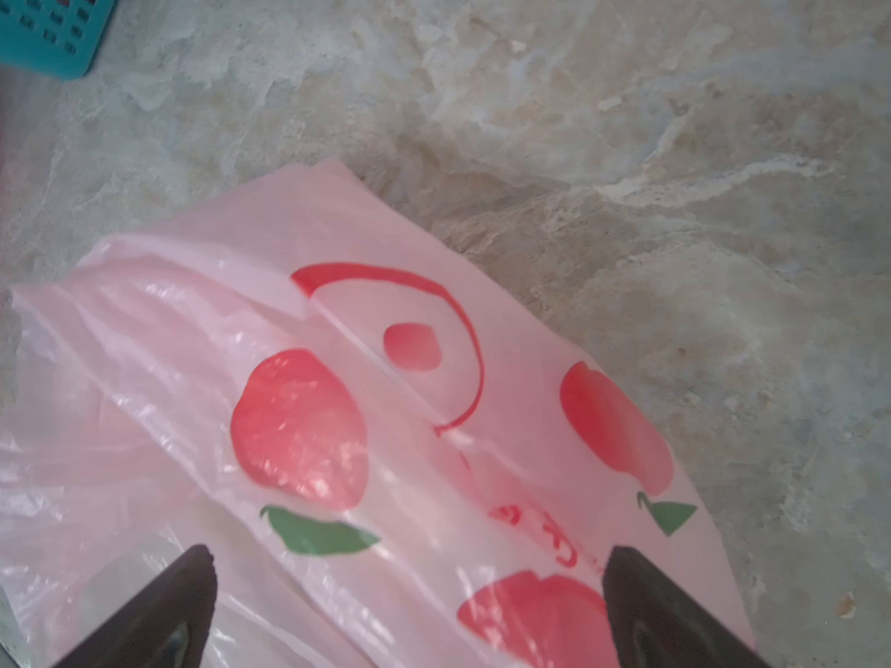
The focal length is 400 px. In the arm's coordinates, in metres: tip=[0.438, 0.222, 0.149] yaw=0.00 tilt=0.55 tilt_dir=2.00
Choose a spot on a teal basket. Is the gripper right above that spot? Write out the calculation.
Teal basket: pixel (15, 8)
Where the gripper would land: (428, 526)
Error right in the picture ≈ -0.260 m
Error up in the picture ≈ 0.233 m
Picture right, in the arm's axes = (cos(yaw), sin(yaw)) = (cos(0.00), sin(0.00)) = (1.000, 0.000)
Picture up, in the arm's axes = (-sin(yaw), cos(yaw)) = (0.000, 1.000)
Move = error right × picture right + error up × picture up = -0.260 × (1.000, 0.000) + 0.233 × (0.000, 1.000) = (-0.260, 0.233) m
New position = tip + move = (0.438, 0.222) + (-0.260, 0.233) = (0.178, 0.455) m
Length of the move = √((-0.260)² + 0.233²) = 0.349 m
Lined up (within 0.02 m)? 0.349 ≥ 0.02, so no
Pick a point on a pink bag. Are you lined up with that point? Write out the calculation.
Pink bag: pixel (283, 376)
Where the gripper would land: (428, 526)
Error right in the picture ≈ -0.050 m
Error up in the picture ≈ 0.038 m
Picture right, in the arm's axes = (cos(yaw), sin(yaw)) = (cos(0.00), sin(0.00)) = (1.000, 0.000)
Picture up, in the arm's axes = (-sin(yaw), cos(yaw)) = (0.000, 1.000)
Move = error right × picture right + error up × picture up = -0.050 × (1.000, 0.000) + 0.038 × (0.000, 1.000) = (-0.050, 0.038) m
New position = tip + move = (0.438, 0.222) + (-0.050, 0.038) = (0.388, 0.260) m
Length of the move = √((-0.050)² + 0.038²) = 0.063 m
Lined up (within 0.02 m)? 0.063 ≥ 0.02, so no
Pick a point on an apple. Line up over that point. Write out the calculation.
Apple: pixel (295, 425)
Where the gripper would land: (428, 526)
Error right in the picture ≈ -0.045 m
Error up in the picture ≈ 0.023 m
Picture right, in the arm's axes = (cos(yaw), sin(yaw)) = (cos(0.00), sin(0.00)) = (1.000, 0.000)
Picture up, in the arm's axes = (-sin(yaw), cos(yaw)) = (0.000, 1.000)
Move = error right × picture right + error up × picture up = -0.045 × (1.000, 0.000) + 0.023 × (0.000, 1.000) = (-0.045, 0.023) m
New position = tip + move = (0.438, 0.222) + (-0.045, 0.023) = (0.393, 0.245) m
Length of the move = √((-0.045)² + 0.023²) = 0.051 m
Lined up before the move (within 0.02 m)? 0.051 ≥ 0.02, so no
